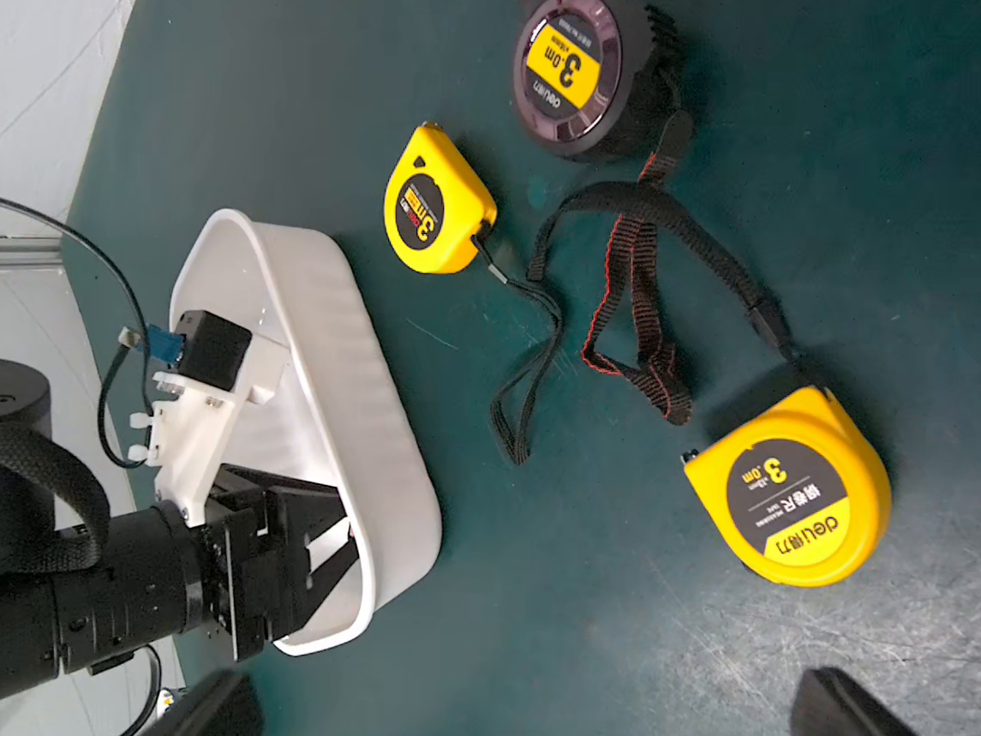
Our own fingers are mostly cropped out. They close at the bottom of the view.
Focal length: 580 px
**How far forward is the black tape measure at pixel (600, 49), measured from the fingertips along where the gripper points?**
6.6 in

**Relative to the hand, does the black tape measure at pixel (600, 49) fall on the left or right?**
right

